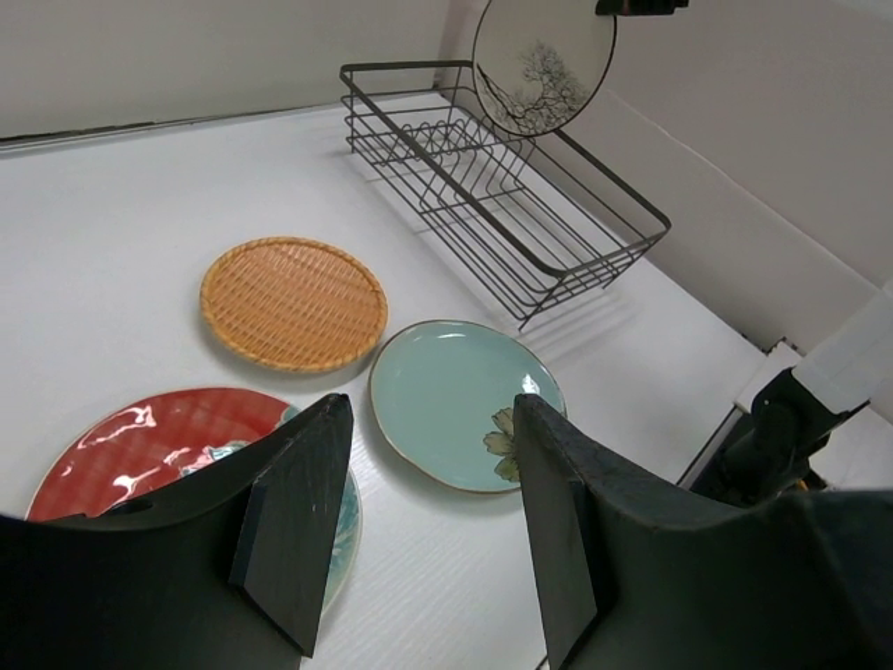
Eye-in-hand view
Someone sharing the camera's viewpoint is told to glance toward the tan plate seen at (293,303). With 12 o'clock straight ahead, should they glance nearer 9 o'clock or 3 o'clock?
9 o'clock
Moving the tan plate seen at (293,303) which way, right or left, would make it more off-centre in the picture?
left
